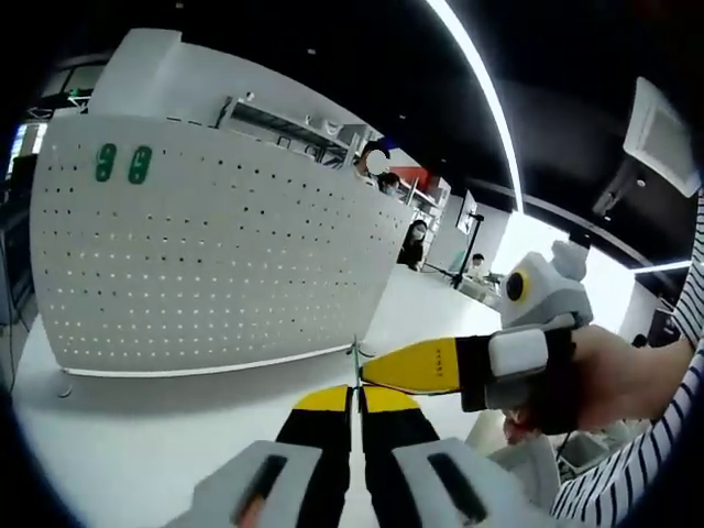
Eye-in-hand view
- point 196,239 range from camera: 10 in
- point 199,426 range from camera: 9 in
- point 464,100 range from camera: 78 in
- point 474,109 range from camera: 82 in
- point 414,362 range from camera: 4 in
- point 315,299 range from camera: 17 in
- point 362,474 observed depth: 10 in
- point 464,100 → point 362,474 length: 128 in
